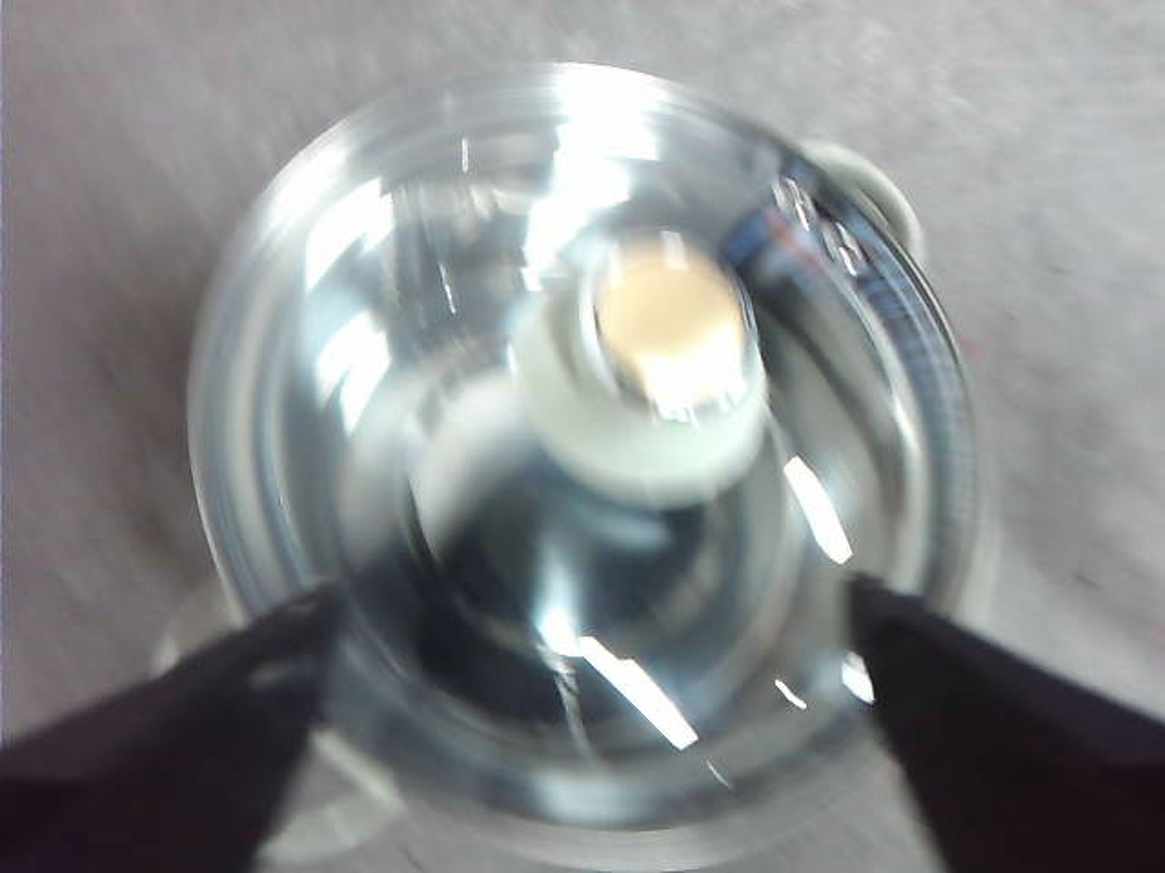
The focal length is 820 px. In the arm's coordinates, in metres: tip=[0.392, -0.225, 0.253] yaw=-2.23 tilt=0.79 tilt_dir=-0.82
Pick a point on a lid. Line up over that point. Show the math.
Lid: at (568, 373)
Spot straight below the gripper: (506, 726)
Gap right in the picture ≈ 0.002 m
Gap up in the picture ≈ 0.070 m
Picture right, in the arm's axes = (cos(yaw), sin(yaw)) = (cos(-2.23), sin(-2.23)) = (-0.612, -0.790)
Picture up, in the arm's axes = (-sin(yaw), cos(yaw)) = (0.790, -0.612)
Move = gap right · picture right + gap up · picture up = 0.002 · (-0.612, -0.790) + 0.070 · (0.790, -0.612) = (0.054, -0.044) m
Goal = tip + move = (0.392, -0.225) + (0.054, -0.044) = (0.446, -0.269) m
Length of the move = √(0.054² + (-0.044)²) = 0.070 m
Lined up before the move (within 0.02 m)? 0.070 ≥ 0.02, so no
